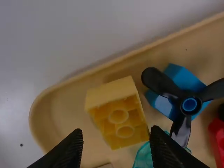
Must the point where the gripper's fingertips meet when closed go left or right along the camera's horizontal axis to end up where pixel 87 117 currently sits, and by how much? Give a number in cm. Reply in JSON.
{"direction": "left", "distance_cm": 2.4}

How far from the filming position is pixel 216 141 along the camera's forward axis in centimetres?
10.0

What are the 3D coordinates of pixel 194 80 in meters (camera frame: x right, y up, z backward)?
(0.051, 0.003, -0.087)

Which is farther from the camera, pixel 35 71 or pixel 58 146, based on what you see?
pixel 35 71

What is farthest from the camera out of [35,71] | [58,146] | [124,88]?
[35,71]

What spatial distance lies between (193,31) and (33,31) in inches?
4.69

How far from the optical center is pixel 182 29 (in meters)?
0.092

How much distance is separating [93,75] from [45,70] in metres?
0.039

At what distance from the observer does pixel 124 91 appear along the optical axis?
8.4 centimetres

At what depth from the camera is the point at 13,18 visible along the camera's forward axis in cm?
9.9

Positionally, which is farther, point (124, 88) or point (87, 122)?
point (87, 122)

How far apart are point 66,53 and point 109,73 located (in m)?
0.037

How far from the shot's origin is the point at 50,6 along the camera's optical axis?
97 mm

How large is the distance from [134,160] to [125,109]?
2.88 inches

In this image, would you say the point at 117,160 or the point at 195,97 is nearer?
the point at 195,97

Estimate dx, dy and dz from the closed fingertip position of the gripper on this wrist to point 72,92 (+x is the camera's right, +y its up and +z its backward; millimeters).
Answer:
(-36, 29, -17)

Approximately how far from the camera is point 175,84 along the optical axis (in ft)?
0.280

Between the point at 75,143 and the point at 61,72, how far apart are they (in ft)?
0.190

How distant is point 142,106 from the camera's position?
4.50 inches

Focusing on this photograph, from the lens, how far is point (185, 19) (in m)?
0.099

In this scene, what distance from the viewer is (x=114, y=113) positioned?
8.6cm

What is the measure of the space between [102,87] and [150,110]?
4.7 cm

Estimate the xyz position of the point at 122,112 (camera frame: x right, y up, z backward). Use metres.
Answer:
(0.005, -0.017, -0.086)

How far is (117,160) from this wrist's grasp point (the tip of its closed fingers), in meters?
0.050

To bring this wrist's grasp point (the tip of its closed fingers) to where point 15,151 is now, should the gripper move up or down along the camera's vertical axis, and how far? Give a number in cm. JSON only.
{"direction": "down", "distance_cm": 2.9}

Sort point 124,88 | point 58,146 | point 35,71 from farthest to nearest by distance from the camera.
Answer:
point 35,71
point 124,88
point 58,146

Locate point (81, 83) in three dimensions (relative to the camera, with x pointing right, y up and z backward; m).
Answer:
(-0.027, 0.001, -0.110)
